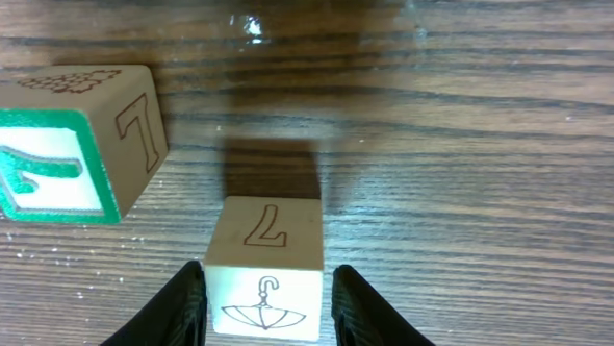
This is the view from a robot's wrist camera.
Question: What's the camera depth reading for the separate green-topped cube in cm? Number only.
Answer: 6.7

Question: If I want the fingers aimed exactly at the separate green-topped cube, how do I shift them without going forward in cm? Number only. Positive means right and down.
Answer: (-4.3, -4.8)

